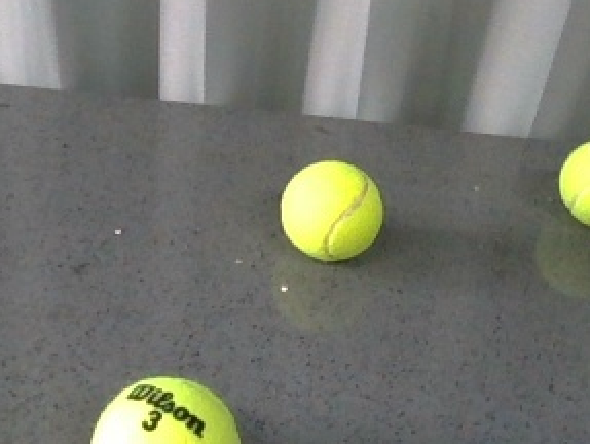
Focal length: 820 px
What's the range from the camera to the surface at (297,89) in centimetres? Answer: about 73.8 centimetres
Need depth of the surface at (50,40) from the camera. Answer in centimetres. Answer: about 70.0 centimetres
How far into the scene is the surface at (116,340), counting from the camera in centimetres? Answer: about 47.4 centimetres
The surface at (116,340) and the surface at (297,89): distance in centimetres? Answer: about 34.0 centimetres
